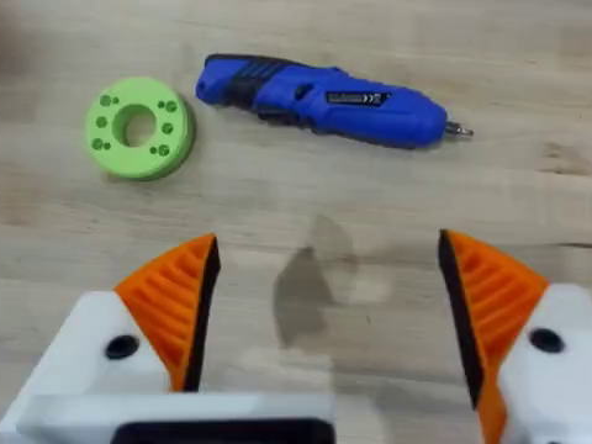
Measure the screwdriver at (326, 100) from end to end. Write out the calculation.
Real span ≈ 22.1 cm
Opposite edges: (200, 75), (462, 127)
Apparent span = √((462 − 200)² + (127 − 75)²) = 267 px
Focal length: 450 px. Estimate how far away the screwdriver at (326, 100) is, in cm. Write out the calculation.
Distance from the camera = focal length × real span ÷ apparent span = 450 × 22.1 ÷ 267 = 37.2 cm
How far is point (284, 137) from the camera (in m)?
0.39
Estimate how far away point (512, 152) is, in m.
0.38
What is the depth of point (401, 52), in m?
0.40
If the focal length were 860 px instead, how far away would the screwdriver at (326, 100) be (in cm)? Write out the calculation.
Distance from the camera = focal length × real span ÷ apparent span = 860 × 22.1 ÷ 267 = 71.2 cm
